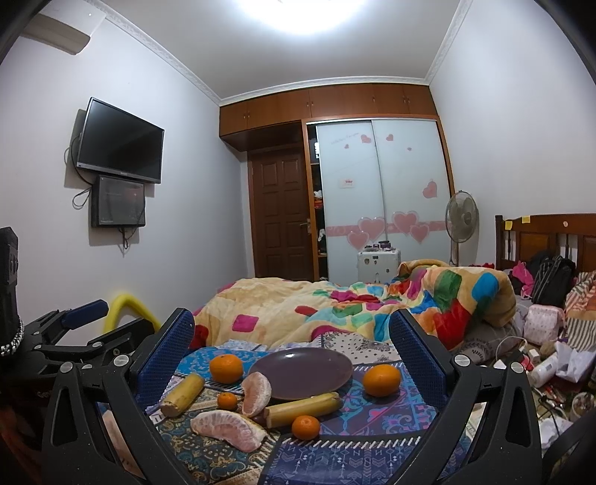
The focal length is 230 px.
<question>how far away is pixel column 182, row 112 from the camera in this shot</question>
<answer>1708 mm.</answer>
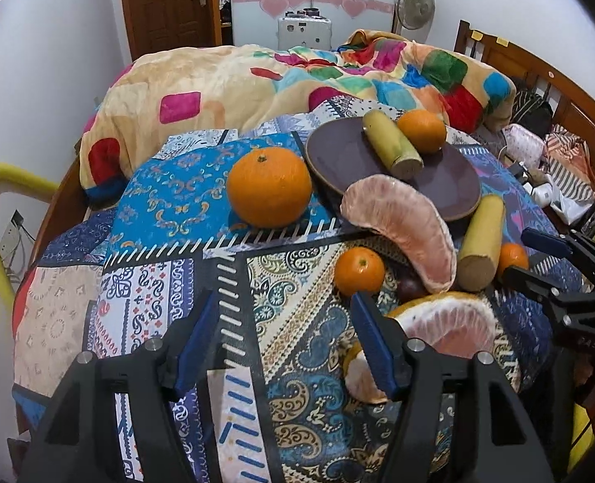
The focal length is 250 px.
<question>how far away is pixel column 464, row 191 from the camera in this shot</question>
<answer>216 mm.</answer>
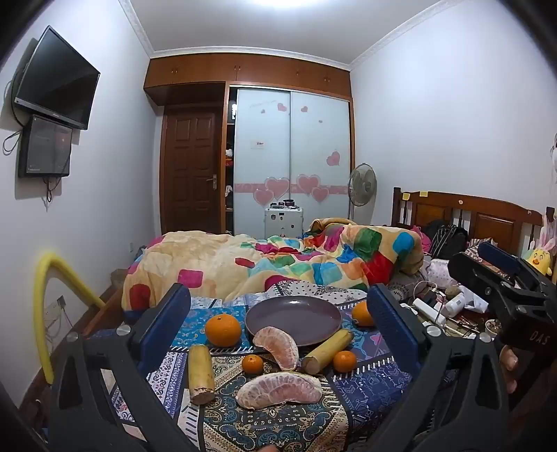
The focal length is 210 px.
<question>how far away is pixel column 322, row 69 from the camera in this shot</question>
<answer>2121 mm.</answer>
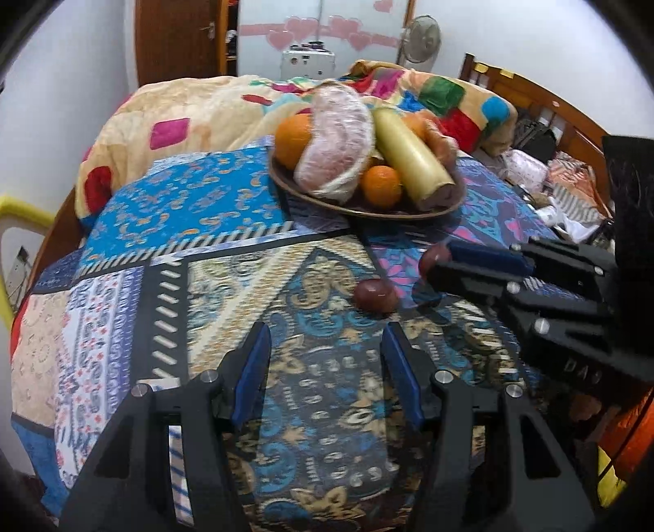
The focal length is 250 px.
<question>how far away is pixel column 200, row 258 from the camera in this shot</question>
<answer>156 mm.</answer>
